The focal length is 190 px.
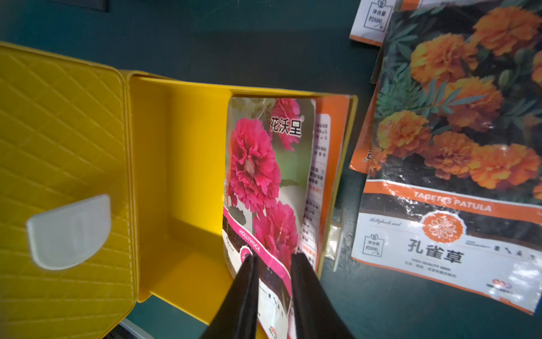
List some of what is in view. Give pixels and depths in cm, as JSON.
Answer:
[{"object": "orange-backed seed bag", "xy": [326, 165], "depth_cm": 9.5}, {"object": "pink-flower seed bag", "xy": [257, 165], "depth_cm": 12.4}]

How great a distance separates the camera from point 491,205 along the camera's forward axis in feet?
0.409

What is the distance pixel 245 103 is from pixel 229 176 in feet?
0.179

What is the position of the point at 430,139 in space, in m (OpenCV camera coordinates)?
(0.109, -0.014, 0.129)

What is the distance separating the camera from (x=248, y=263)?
8.4cm

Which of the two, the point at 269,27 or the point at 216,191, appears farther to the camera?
the point at 216,191

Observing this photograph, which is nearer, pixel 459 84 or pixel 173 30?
pixel 459 84

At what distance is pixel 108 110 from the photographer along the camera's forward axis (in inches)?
4.80

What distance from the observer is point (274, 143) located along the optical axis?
113mm

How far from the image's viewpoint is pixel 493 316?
14.0 cm

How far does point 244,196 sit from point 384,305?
156 millimetres

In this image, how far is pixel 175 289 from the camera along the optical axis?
0.179m

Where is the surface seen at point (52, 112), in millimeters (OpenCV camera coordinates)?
(-114, -24, 99)

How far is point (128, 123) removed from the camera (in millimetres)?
135

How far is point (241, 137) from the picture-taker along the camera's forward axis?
0.134m

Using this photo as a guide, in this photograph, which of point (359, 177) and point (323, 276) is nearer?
point (359, 177)

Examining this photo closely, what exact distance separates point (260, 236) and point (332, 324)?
7.2 centimetres

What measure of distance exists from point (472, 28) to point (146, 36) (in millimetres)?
291
